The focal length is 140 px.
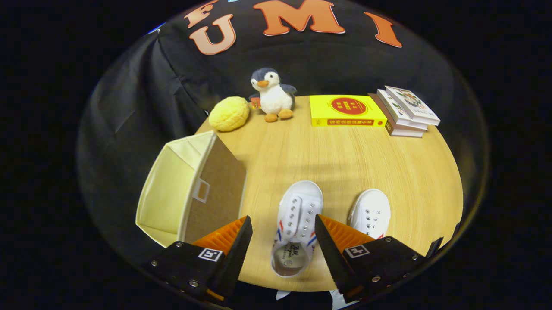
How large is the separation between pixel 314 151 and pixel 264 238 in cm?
27.8

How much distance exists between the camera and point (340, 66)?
0.450 m

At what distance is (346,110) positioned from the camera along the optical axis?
1.327 ft

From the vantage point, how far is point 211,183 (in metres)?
0.233

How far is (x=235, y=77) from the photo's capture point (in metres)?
0.658

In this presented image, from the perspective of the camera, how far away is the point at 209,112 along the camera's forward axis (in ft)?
3.038

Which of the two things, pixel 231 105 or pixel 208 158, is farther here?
pixel 231 105

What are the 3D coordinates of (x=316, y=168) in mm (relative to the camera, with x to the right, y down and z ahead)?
(89, 21, 341)

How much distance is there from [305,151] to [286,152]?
53mm

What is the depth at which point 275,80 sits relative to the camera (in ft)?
1.319

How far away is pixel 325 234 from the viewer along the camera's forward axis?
0.341ft

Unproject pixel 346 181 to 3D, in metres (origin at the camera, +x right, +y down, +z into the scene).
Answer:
(0.152, 0.055, 0.299)

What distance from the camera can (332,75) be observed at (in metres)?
0.509

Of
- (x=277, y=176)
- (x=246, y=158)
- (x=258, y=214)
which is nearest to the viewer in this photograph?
(x=258, y=214)

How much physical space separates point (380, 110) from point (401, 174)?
0.866 feet

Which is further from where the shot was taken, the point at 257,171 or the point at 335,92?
the point at 335,92

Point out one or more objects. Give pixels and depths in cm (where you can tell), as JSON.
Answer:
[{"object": "plush penguin", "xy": [272, 95], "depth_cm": 43.8}, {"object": "yellow book", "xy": [347, 110], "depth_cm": 40.1}, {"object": "white shoe", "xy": [296, 226]}, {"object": "cream storage box", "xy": [172, 189], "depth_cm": 29.5}, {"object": "yellow round cushion", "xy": [229, 113], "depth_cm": 45.3}]

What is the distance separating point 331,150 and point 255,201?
0.246 meters
